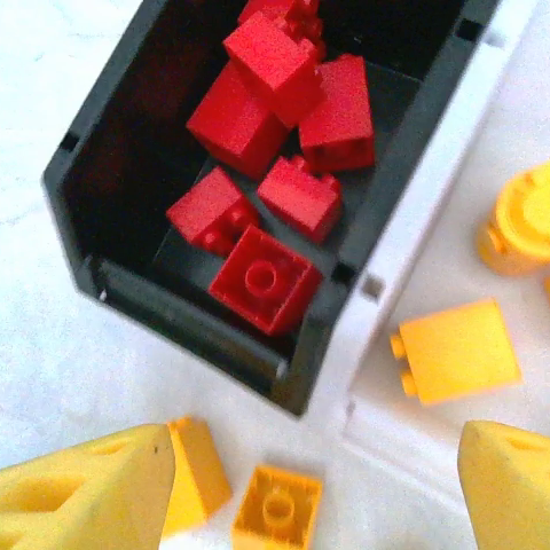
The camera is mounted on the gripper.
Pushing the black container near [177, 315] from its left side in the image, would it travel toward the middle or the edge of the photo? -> the middle
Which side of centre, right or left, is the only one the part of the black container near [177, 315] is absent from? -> right
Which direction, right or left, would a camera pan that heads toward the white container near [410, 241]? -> right
